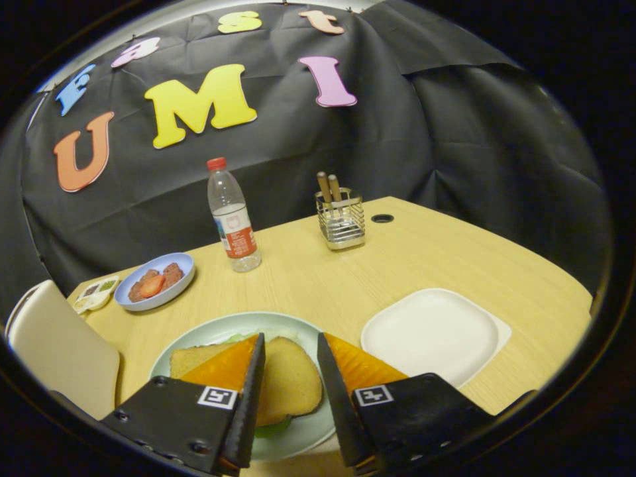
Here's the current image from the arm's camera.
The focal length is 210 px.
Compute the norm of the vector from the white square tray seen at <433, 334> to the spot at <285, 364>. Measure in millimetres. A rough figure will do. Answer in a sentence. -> I get 151 mm.
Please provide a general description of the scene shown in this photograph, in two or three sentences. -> A light wooden table holds several items of tableware, some food, a plastic bottle and a metal wire basket, with the jaws of a gripper visible in the foreground. Behind the table hangs a dark cloth decorated with large colourful letters.
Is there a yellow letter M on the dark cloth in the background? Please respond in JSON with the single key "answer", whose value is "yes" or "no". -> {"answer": "yes"}
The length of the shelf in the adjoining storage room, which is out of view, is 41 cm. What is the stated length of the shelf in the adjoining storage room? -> 41 cm
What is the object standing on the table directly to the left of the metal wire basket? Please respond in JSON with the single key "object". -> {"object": "plastic bottle"}
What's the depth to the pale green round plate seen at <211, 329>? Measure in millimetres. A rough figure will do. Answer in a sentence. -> It's roughly 197 mm from the lens.
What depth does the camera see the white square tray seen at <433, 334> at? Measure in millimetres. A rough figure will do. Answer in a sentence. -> The camera is 174 mm from the white square tray seen at <433, 334>.
